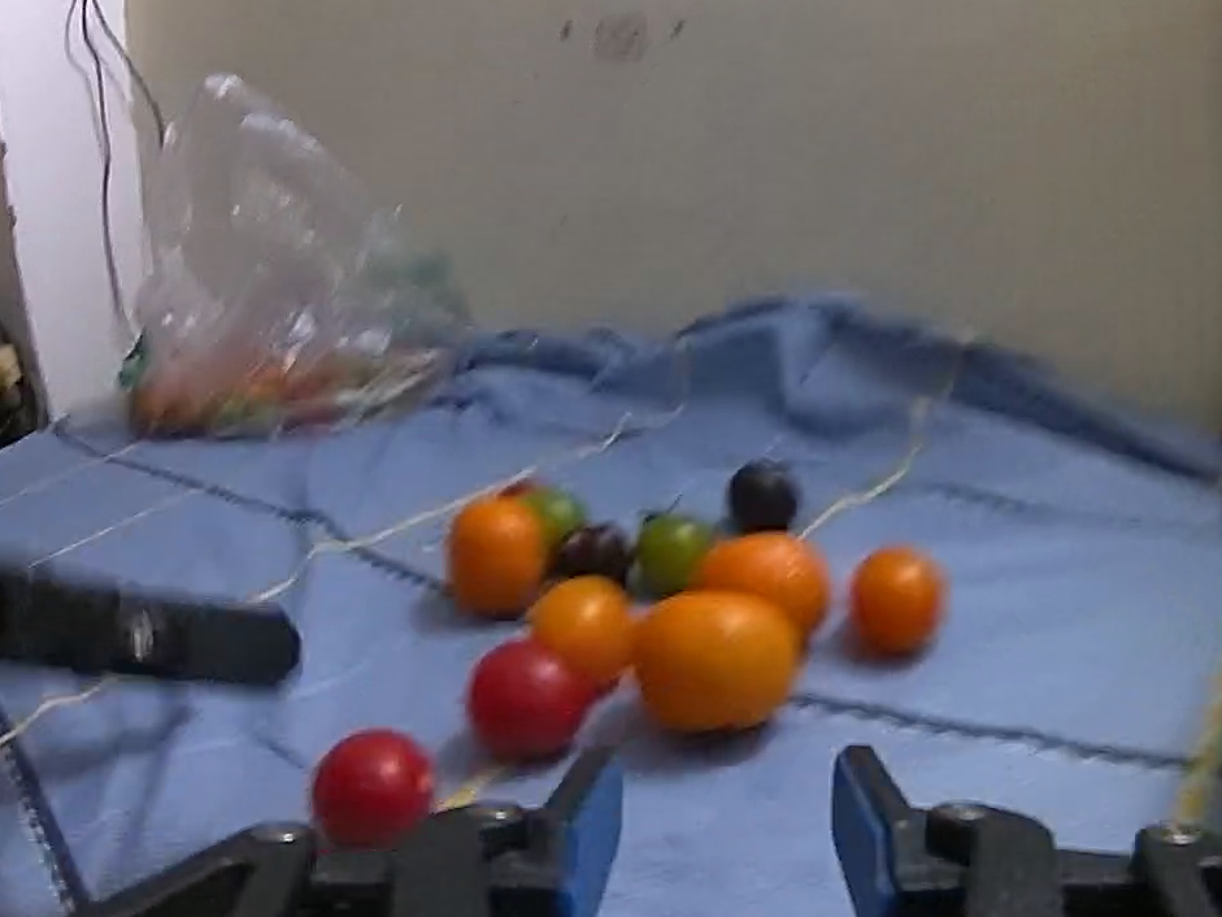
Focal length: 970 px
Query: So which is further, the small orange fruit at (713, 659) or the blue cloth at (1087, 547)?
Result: the blue cloth
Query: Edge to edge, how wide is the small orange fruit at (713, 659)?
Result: 4.1 cm or so.
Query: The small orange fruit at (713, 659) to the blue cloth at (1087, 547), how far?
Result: That's roughly 17.9 cm.
